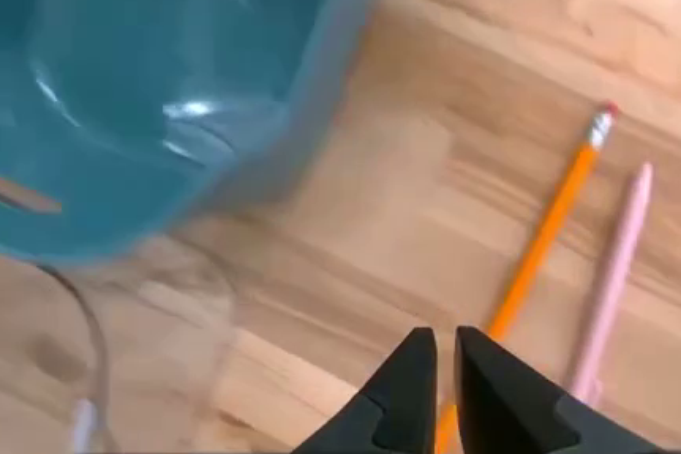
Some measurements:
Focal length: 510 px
If the screen darkens row by row starting at the bottom, which of the orange pencil at (571, 185) or the pale pink pen at (613, 276) goes dark first?
the pale pink pen
If someone wants the gripper to touch the orange pencil at (571, 185), which way, right or left, should they move it in the camera's view?
right
To slide the pale pink pen at (613, 276) to the nearest side edge of the photo, which way should it move, left or right?
right
If you faced the camera, which of your ears, left or right, would be farther from the pale pink pen at (613, 276)?
right
Which side of the orange pencil at (571, 185) is its far side from the gripper, left or right, as the camera sees it?
right
